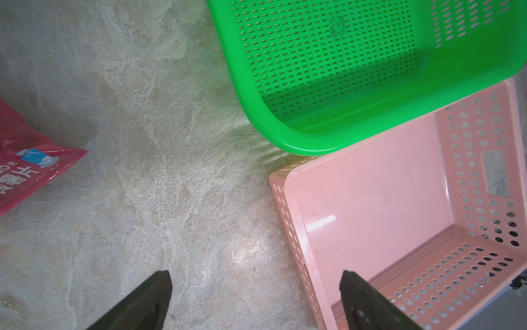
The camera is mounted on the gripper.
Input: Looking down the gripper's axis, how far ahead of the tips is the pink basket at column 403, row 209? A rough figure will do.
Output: Something like 178 millimeters.
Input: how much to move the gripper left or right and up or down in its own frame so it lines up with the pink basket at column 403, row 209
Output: Move the gripper 238 millimeters to the right and 98 millimeters down.
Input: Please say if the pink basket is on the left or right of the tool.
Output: Right, I think.
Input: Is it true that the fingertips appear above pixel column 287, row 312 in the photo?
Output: Yes.
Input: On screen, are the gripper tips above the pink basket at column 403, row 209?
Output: No.
